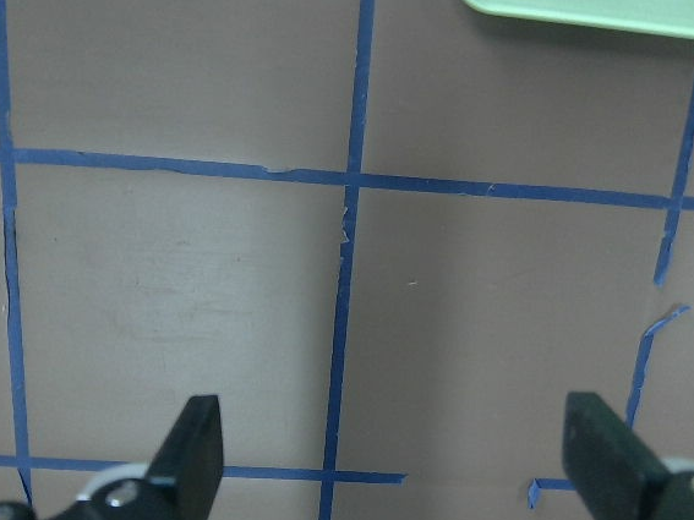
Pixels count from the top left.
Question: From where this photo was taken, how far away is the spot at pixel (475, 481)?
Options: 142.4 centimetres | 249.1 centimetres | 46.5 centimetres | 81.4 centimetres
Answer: 46.5 centimetres

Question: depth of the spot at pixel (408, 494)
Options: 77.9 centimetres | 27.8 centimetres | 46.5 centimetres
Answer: 46.5 centimetres

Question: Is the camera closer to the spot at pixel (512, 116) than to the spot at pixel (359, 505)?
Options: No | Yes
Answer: Yes

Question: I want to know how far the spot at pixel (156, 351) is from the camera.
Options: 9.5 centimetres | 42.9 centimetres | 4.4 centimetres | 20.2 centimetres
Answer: 42.9 centimetres

